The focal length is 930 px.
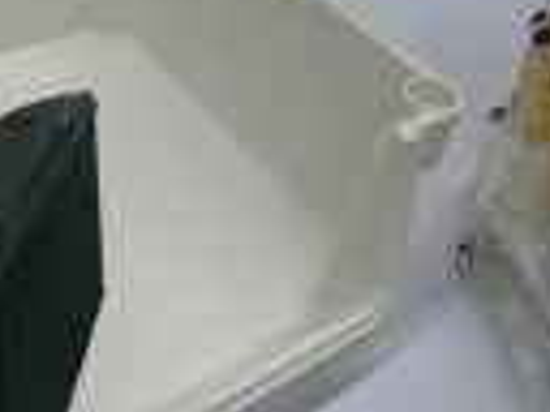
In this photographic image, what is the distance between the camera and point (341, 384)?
300 mm

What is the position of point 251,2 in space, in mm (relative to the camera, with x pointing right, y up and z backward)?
(-9, 76, -340)

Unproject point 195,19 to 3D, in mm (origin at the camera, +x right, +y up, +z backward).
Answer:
(-32, 75, -368)

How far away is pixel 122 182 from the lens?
34.3 cm

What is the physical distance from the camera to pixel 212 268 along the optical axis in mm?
323

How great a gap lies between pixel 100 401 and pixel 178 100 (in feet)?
0.478

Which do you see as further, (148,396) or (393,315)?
(393,315)

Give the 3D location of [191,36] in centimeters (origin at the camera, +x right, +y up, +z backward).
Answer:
(-3.4, 6.9, -37.3)

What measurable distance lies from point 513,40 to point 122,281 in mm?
262

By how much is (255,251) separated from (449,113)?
0.090m

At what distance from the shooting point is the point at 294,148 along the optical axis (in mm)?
347

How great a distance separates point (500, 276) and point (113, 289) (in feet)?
0.430

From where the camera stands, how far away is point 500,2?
1.650 feet

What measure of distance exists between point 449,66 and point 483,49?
31 millimetres

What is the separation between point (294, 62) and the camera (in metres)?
0.333

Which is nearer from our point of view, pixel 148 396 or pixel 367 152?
pixel 148 396

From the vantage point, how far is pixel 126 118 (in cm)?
36.9

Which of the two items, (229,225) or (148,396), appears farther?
(229,225)

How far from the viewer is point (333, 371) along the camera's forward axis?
303mm

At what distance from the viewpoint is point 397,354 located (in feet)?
1.032

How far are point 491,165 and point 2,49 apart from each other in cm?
20.4
